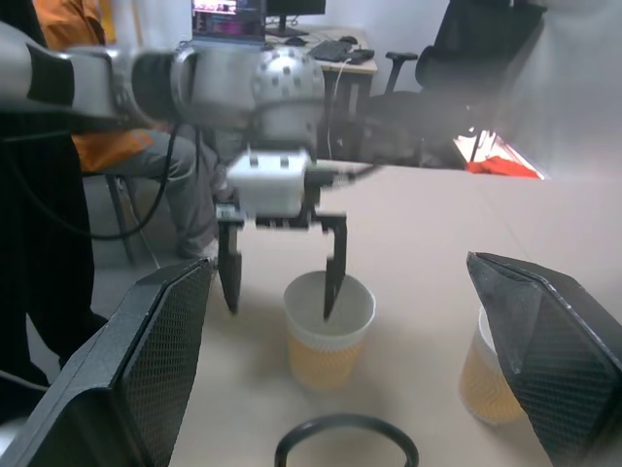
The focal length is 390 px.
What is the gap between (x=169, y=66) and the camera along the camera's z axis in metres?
0.31

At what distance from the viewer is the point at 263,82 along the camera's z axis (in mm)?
275

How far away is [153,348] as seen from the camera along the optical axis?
6.6cm

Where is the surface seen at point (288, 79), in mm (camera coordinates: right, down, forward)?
(-13, -109, 272)

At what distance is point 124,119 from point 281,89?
0.15 meters

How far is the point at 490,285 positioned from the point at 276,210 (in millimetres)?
161

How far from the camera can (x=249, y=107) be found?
0.28 m

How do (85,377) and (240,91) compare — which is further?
(240,91)

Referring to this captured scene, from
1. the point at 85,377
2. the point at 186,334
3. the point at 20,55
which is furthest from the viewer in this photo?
the point at 20,55

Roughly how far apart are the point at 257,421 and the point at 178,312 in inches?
10.10

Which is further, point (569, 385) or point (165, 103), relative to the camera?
point (165, 103)

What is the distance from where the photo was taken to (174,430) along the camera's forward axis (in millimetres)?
73

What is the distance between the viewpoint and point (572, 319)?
0.214 ft

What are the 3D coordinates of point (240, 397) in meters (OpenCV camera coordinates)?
(-0.054, 0.135, 0.315)

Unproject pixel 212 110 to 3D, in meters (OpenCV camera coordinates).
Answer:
(-0.072, -0.095, 0.296)

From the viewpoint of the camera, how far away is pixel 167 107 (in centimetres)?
31.8

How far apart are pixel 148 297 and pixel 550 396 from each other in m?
0.08

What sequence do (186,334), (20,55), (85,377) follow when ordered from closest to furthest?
(85,377), (186,334), (20,55)

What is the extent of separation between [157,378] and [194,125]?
0.938 ft

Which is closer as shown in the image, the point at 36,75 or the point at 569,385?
the point at 569,385

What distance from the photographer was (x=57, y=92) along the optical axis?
0.30 meters

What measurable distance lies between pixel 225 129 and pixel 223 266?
0.353 feet

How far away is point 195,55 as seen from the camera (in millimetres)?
293
